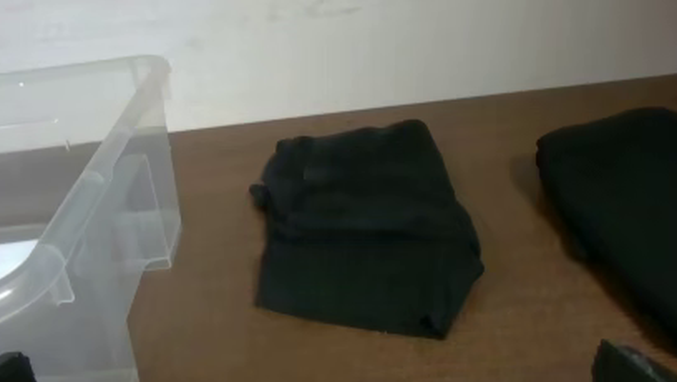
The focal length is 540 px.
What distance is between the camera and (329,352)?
12.47 inches

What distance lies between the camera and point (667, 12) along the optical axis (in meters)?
0.614

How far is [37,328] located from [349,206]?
0.241 m

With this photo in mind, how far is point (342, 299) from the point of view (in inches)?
13.34

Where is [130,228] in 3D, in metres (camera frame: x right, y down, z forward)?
(-0.127, 0.023, 0.320)

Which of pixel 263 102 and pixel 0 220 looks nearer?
pixel 0 220

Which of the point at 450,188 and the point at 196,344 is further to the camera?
the point at 450,188

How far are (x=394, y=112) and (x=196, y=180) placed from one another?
23.9 centimetres

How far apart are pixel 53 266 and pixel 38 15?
45.0cm

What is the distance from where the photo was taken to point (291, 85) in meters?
0.605

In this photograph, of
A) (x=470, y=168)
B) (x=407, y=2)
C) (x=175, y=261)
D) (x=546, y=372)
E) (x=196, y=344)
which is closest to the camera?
(x=546, y=372)

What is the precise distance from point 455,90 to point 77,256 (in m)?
0.497

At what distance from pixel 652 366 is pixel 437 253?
10.59 inches

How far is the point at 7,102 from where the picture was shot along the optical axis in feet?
1.329

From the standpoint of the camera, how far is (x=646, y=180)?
40.4cm

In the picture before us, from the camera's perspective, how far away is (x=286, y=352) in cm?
31.8

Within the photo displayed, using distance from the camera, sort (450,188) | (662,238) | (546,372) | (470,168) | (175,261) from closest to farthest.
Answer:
(546,372) → (662,238) → (175,261) → (450,188) → (470,168)

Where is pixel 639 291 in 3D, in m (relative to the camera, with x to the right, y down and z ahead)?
(0.173, 0.058, 0.326)

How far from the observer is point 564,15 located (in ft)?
1.974

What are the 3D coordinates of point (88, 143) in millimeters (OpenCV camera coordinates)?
(-207, -39, 429)

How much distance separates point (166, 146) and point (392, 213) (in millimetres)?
170

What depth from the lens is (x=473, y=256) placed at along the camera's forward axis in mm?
354

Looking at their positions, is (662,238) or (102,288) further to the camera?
(662,238)
